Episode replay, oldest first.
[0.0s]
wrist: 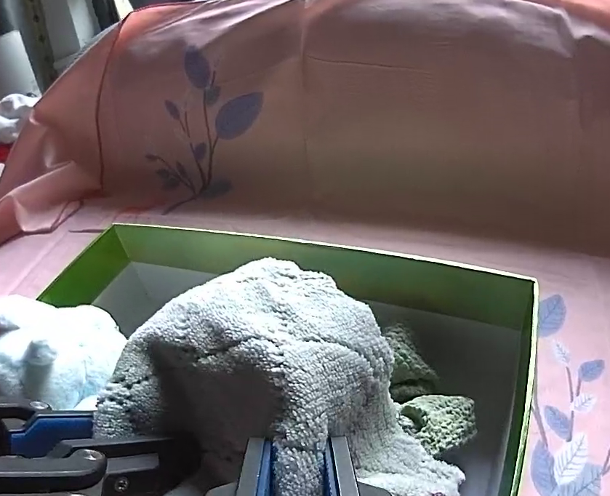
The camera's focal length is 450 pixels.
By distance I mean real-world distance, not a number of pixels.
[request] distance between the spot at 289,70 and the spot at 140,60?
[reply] The spot at 289,70 and the spot at 140,60 sit about 7.5 in from each other.
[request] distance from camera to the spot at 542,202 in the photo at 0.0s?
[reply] Measured from the camera, the spot at 542,202 in the photo at 0.0s is 13.8 in away.
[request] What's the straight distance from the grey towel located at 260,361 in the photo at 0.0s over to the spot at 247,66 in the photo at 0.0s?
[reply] The real-world distance between the grey towel located at 260,361 in the photo at 0.0s and the spot at 247,66 in the photo at 0.0s is approximately 14.7 in.
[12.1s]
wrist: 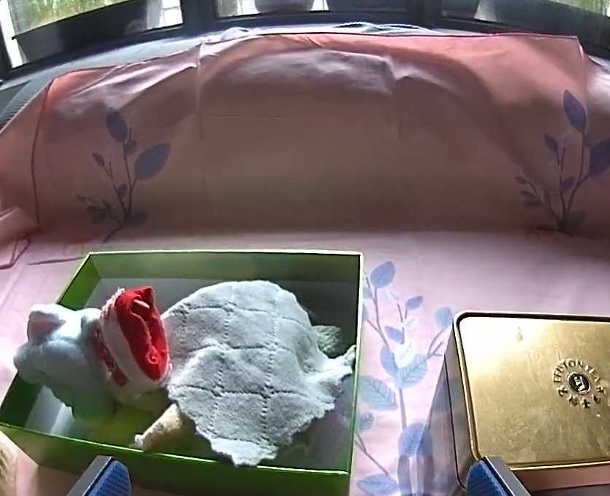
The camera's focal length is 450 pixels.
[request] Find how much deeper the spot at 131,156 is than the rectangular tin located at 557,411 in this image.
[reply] Relative to the rectangular tin located at 557,411, the spot at 131,156 is further back by 15.6 in.
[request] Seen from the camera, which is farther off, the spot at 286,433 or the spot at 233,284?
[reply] In terms of distance to the camera, between the spot at 286,433 and the spot at 233,284 the larger belongs to the spot at 233,284.
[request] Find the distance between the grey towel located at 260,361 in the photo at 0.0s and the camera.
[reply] The distance from the camera to the grey towel located at 260,361 in the photo at 0.0s is 4.7 in.
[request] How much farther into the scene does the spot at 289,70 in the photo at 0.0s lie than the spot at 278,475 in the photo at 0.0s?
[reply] Compared with the spot at 278,475 in the photo at 0.0s, the spot at 289,70 in the photo at 0.0s is farther from the lens by 12.2 in.
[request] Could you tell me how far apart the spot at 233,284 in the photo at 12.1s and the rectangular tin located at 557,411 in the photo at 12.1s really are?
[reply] The estimated distance from the rectangular tin located at 557,411 in the photo at 12.1s to the spot at 233,284 in the photo at 12.1s is 9.6 in.
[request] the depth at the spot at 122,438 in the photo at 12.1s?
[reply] From the lens, the spot at 122,438 in the photo at 12.1s is about 11.6 in away.
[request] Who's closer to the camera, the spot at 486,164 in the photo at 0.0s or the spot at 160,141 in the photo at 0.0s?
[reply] Comparing how far the spot at 486,164 in the photo at 0.0s and the spot at 160,141 in the photo at 0.0s are from the camera, the nearer is the spot at 486,164 in the photo at 0.0s.
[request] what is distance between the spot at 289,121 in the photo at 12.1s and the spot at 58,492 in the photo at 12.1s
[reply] The actual distance between the spot at 289,121 in the photo at 12.1s and the spot at 58,492 in the photo at 12.1s is close to 18.7 in.
